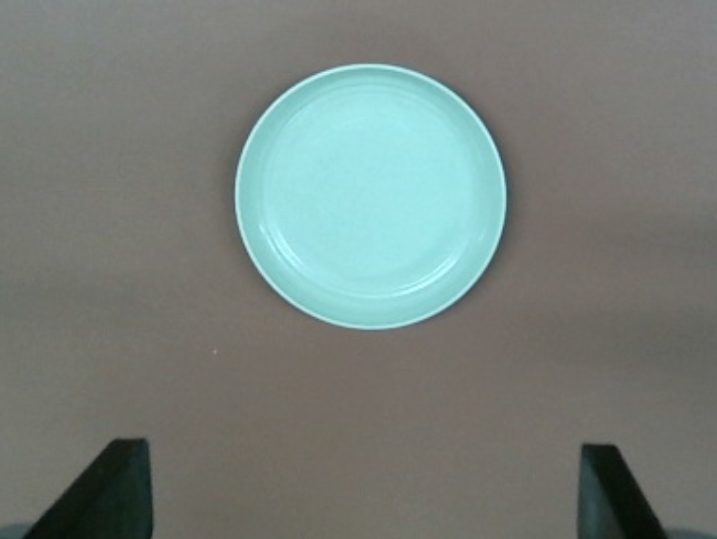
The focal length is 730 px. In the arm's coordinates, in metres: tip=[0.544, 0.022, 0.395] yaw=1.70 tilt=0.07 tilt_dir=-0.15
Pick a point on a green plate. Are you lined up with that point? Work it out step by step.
Green plate: at (371, 196)
Going straight down, the gripper lands at: (410, 180)
Error right in the image ≈ -0.030 m
Error up in the image ≈ -0.012 m
Image right, in the arm's axes = (cos(yaw), sin(yaw)) = (cos(1.70), sin(1.70)) = (-0.129, 0.992)
Image up, in the arm's axes = (-sin(yaw), cos(yaw)) = (-0.992, -0.129)
Move = error right × image right + error up × image up = -0.030 × (-0.129, 0.992) + (-0.012) × (-0.992, -0.129) = (0.016, -0.028) m
Goal = tip + move = (0.544, 0.022) + (0.016, -0.028) = (0.560, -0.006) m
Length of the move = √(0.016² + (-0.028)²) = 0.032 m
Lined up (within 0.02 m)? 0.032 ≥ 0.02, so no
